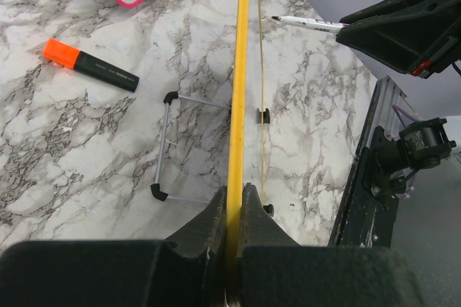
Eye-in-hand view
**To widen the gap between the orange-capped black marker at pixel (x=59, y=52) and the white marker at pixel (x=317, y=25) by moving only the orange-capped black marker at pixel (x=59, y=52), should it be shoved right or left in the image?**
left

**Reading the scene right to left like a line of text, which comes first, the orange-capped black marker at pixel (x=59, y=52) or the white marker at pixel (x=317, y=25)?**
the white marker

